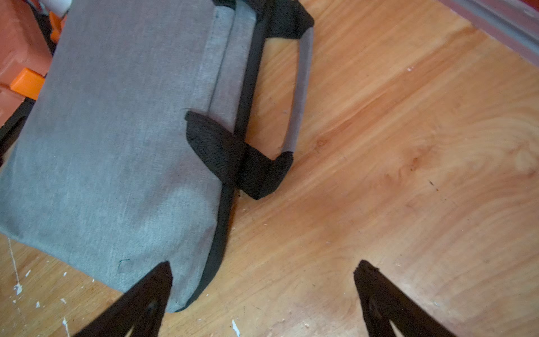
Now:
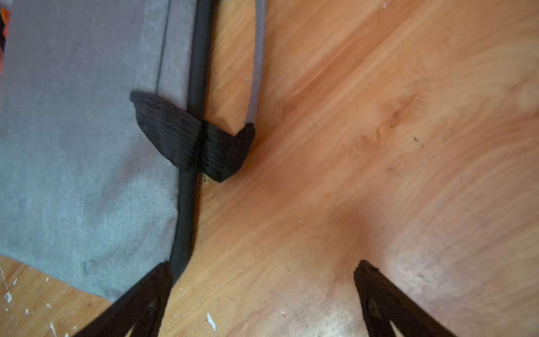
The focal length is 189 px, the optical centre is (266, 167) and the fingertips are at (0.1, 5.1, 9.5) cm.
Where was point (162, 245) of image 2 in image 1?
[199, 252]
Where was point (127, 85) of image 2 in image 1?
[180, 104]
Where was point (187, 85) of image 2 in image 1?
[236, 112]
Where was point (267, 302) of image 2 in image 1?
[292, 313]
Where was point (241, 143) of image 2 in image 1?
[279, 168]
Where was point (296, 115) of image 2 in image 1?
[329, 148]
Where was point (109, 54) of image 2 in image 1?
[165, 75]
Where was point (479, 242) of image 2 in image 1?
[482, 276]
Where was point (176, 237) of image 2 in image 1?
[213, 245]
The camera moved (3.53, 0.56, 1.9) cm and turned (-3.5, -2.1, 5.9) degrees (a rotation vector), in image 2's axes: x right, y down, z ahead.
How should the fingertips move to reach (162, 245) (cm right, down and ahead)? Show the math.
Match in image 1: (199, 252)
Lens distortion: small
With the camera's turn undone = (199, 252) rotated by (3.5, 2.1, -5.9) degrees = (216, 243)
Disparity in x = 216 − 162 = 54 px
Pixels from centre = 216 − 266 = -50 px
Depth = (focal length × move right − pixels from centre × move ahead) / disparity = (189 × 3.53 − (-50) × 1.9) / 54 = (667.17 − (-95)) / 54 = 762.17 / 54 = 14.1 cm
Right of the camera ≈ -7.8 cm
Down from the camera ≈ 5.5 cm
Offset = (right, down, depth) − fingertips = (-7.8, 5.5, 14.1) − (0.1, 5.1, 9.5) = (-7.9, 0.4, 4.6) cm
Between the fingers? no
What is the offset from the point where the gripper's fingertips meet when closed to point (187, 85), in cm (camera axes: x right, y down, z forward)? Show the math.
Match in image 1: (236, 112)
Lens distortion: small
With the camera's turn undone = (236, 112) rotated by (3.5, 2.1, -5.9) degrees = (236, 103)
Disparity in x = 236 − 187 = 49 px
Pixels from centre = 236 − 266 = -30 px
Depth = (focal length × move right − pixels from centre × move ahead) / disparity = (189 × 3.53 − (-30) × 1.9) / 49 = (667.17 − (-57)) / 49 = 724.17 / 49 = 14.8 cm
Right of the camera ≈ -6.2 cm
Down from the camera ≈ -6.0 cm
Offset = (right, down, depth) − fingertips = (-6.2, -6.0, 14.8) − (0.1, 5.1, 9.5) = (-6.3, -11.1, 5.3) cm
Between the fingers? no
